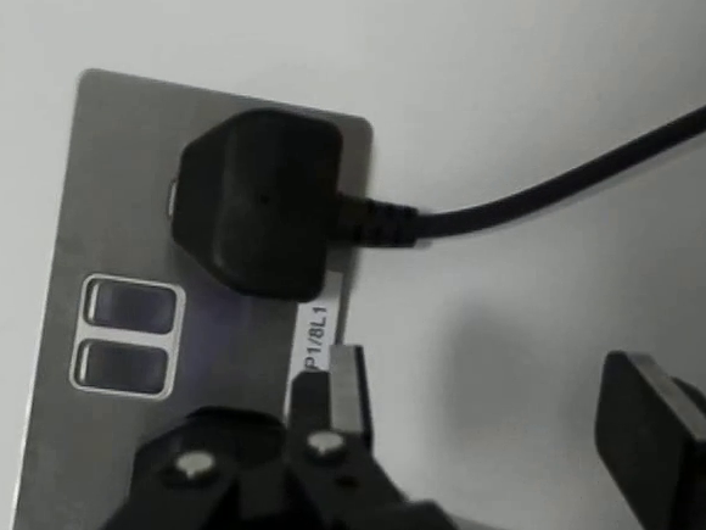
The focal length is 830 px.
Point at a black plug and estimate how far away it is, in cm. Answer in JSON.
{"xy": [261, 207], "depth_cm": 21.9}
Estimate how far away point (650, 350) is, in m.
0.269
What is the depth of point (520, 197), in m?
0.247
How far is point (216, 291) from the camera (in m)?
0.245
